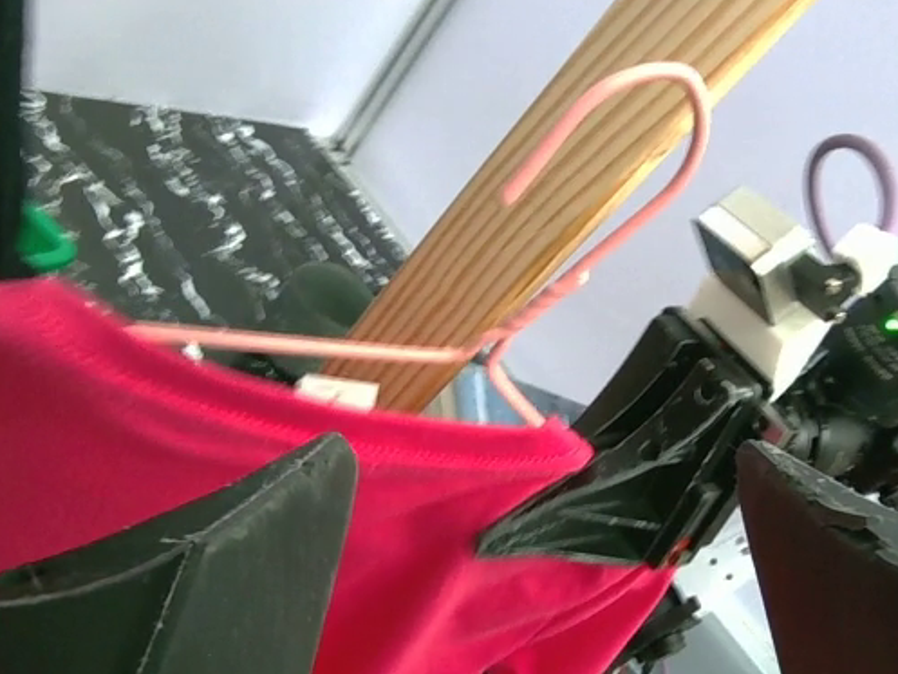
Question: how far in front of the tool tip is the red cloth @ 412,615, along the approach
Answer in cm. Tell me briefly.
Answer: 3.1 cm ahead.

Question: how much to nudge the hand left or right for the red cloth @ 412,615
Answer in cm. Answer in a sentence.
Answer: My estimate is 6.1 cm left.

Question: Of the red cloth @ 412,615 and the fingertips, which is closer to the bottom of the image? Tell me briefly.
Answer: The red cloth @ 412,615 is closer to the bottom edge than the fingertips.

